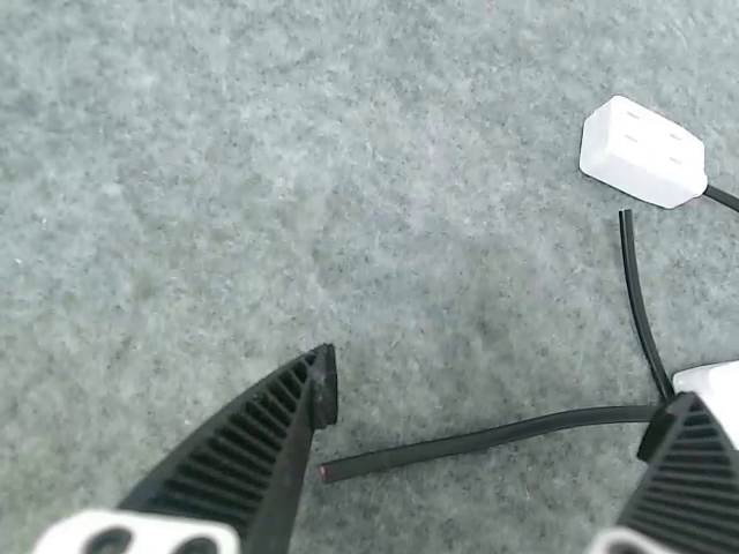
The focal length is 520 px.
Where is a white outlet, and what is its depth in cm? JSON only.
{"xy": [642, 151], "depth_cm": 20.6}
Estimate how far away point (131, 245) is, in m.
0.15
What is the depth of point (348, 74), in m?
0.19
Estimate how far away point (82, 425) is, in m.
0.13
